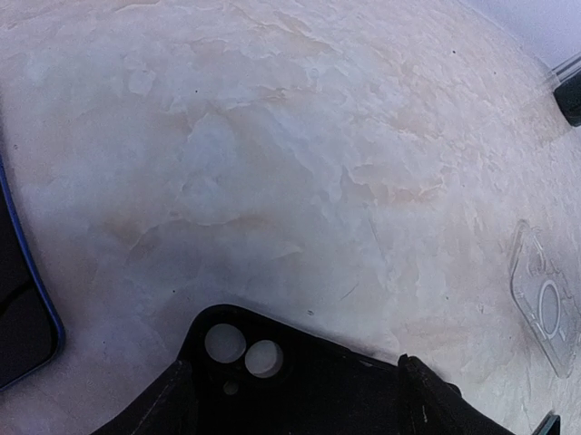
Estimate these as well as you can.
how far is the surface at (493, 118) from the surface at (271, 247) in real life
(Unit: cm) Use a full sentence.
Taking depth into account, the surface at (271, 247) and the surface at (493, 118) are 26.3 centimeters apart.
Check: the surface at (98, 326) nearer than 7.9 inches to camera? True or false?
true
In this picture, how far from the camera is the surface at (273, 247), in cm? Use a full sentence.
From the viewpoint of this photo, the surface at (273, 247) is 14.2 centimeters away.
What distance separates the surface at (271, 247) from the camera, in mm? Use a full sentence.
The depth of the surface at (271, 247) is 142 millimeters.
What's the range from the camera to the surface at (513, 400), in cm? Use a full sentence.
The camera is separated from the surface at (513, 400) by 17.3 centimeters.
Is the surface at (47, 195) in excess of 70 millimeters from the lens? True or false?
true
